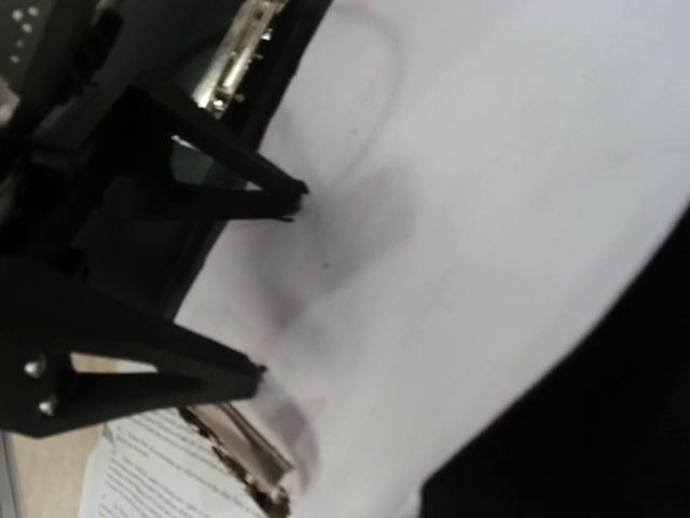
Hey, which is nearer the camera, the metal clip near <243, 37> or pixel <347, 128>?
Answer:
pixel <347, 128>
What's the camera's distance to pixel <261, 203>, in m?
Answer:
0.225m
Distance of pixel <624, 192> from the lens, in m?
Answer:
0.129m
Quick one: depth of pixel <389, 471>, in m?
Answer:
0.150m
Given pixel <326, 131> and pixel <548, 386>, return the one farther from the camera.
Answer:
pixel <326, 131>
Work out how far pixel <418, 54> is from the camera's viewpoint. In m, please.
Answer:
0.197m
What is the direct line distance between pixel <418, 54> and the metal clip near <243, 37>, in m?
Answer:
0.118m
